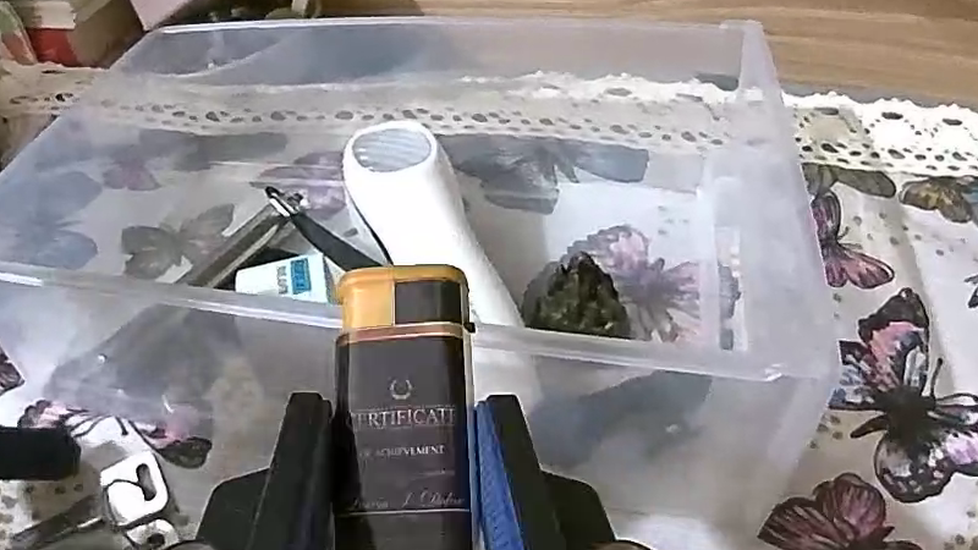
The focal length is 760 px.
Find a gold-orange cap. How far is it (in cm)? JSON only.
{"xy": [373, 301], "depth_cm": 12.8}
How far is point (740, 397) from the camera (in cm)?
14.5
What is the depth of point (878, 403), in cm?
20.0
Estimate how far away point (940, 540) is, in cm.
16.0
